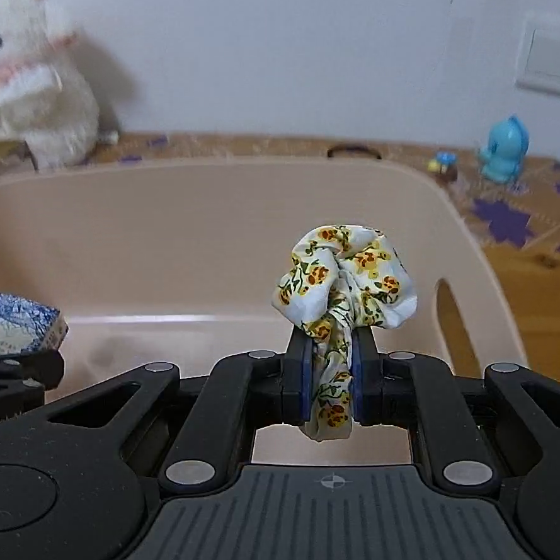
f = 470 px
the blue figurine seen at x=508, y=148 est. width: 44 mm
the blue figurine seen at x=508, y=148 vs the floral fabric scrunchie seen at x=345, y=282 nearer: the floral fabric scrunchie
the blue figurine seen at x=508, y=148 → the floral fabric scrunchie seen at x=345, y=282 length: 389 mm
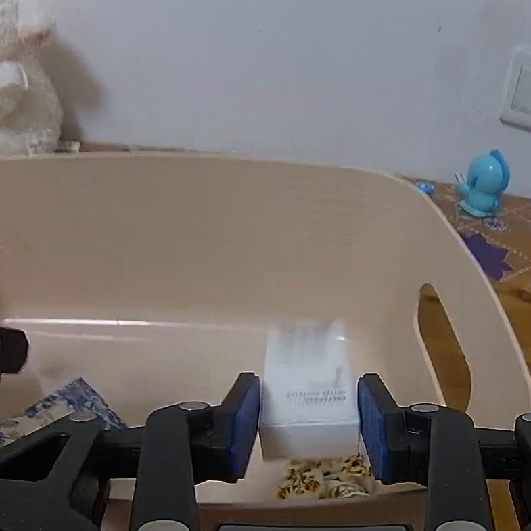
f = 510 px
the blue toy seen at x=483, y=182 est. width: 45 mm
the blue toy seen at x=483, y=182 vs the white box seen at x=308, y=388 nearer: the white box
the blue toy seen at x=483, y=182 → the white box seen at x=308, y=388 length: 415 mm
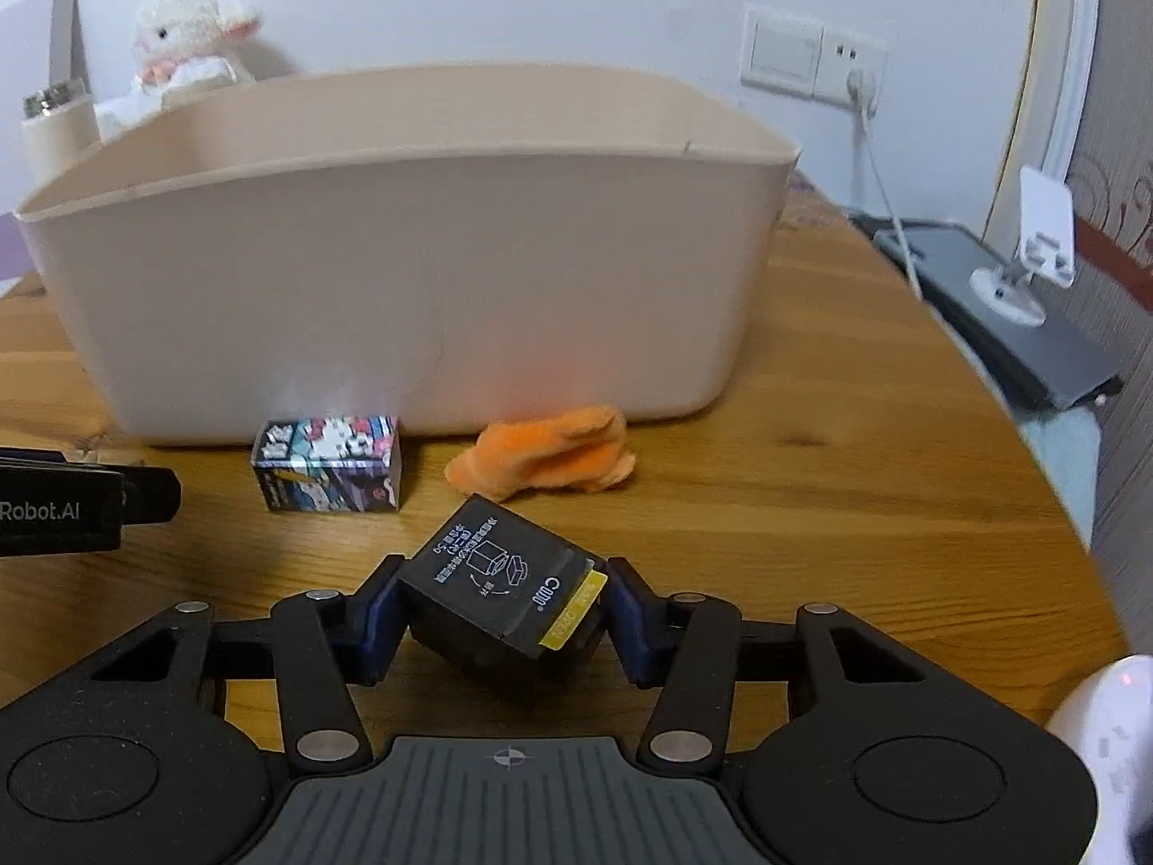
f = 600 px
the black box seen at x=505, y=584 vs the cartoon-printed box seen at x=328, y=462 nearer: the black box
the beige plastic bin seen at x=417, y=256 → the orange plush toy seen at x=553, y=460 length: 85 mm
